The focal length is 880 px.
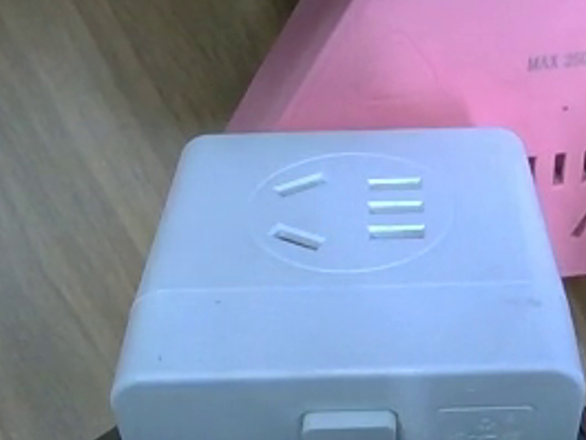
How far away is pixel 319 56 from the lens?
0.163 meters

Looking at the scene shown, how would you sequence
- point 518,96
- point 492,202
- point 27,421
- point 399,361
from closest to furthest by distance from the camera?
point 399,361 → point 492,202 → point 518,96 → point 27,421

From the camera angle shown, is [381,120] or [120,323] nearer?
[381,120]

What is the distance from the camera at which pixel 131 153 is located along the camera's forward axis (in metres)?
0.214

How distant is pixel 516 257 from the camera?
0.375ft

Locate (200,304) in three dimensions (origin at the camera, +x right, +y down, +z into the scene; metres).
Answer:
(-0.012, 0.011, 0.112)

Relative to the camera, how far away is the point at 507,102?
16.6cm

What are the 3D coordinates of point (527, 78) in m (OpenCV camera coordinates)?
(0.044, -0.027, 0.163)

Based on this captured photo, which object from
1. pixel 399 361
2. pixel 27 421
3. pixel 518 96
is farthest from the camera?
pixel 27 421

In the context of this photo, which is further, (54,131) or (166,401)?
(54,131)

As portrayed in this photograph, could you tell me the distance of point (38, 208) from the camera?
0.702 ft

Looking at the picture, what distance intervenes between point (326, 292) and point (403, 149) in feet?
0.110

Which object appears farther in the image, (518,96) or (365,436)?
(518,96)

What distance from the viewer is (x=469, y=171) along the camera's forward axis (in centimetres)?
13.0

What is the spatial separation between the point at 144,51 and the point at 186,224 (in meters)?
0.100

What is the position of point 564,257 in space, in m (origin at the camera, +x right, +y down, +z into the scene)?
(0.058, 0.008, 0.182)

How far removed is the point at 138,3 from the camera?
0.705 feet

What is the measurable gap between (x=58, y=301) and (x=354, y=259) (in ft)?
0.384

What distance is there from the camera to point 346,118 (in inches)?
6.66

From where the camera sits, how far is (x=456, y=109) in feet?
0.548

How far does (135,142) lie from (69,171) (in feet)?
0.055
